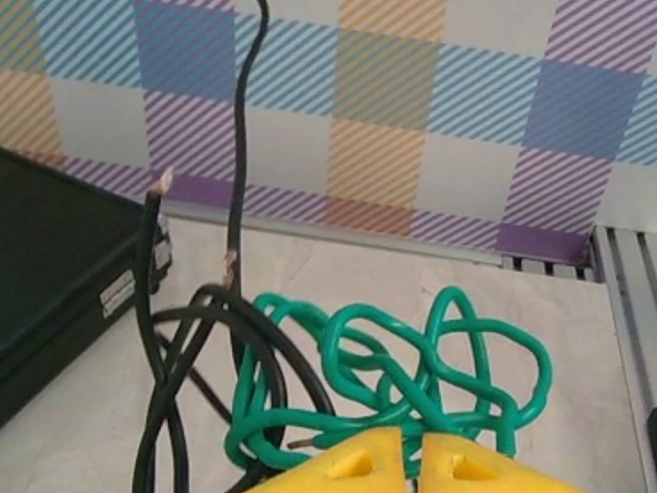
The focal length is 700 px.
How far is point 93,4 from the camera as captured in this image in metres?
0.61

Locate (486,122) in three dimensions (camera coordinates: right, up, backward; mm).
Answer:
(142, 111, -614)

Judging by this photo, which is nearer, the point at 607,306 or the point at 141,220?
the point at 141,220

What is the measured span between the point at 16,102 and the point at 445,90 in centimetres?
40.4

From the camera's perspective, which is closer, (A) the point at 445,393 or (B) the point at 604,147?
(A) the point at 445,393

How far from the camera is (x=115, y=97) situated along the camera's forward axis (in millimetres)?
667

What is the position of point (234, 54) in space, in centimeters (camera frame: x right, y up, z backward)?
(-8.1, 16.8, -61.7)

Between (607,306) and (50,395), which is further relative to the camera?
(607,306)

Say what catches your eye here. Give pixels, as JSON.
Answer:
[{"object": "green cable", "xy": [382, 379]}, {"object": "black strand", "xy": [241, 102]}]

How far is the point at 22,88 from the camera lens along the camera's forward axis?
0.68 meters

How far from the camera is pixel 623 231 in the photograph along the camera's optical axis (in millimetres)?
660

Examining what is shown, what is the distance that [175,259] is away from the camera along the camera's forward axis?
1.957 ft

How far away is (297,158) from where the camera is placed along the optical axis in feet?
2.21

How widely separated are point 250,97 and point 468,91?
196 mm

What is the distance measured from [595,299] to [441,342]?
15.2 centimetres

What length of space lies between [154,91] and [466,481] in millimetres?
626

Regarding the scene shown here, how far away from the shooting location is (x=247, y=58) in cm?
61.5

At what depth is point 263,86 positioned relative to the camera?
632 mm
